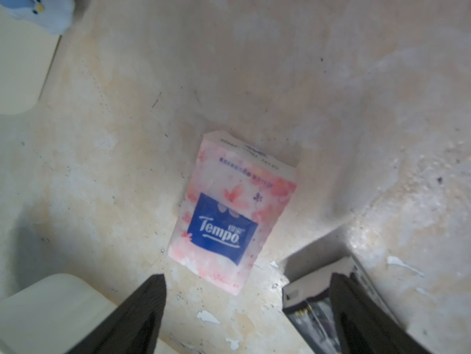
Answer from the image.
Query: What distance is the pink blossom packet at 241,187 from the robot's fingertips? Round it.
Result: About 4 centimetres
